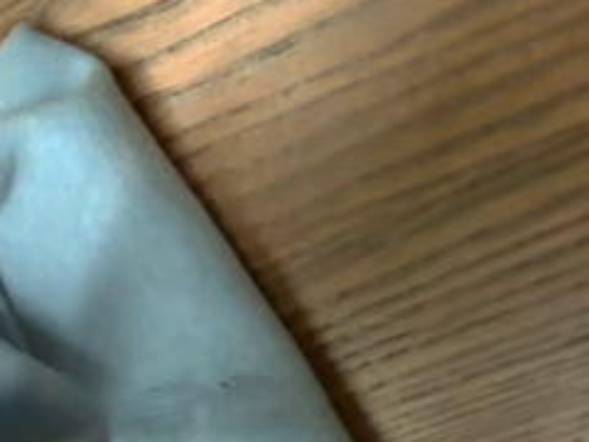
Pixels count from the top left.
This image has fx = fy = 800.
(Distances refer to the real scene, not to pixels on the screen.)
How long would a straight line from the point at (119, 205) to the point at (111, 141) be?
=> 1.4 centimetres
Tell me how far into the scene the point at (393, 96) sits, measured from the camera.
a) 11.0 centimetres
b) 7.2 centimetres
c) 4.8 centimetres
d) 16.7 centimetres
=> d
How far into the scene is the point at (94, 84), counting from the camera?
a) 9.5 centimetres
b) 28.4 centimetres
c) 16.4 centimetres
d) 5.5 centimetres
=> c
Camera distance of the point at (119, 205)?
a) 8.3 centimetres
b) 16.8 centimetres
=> b
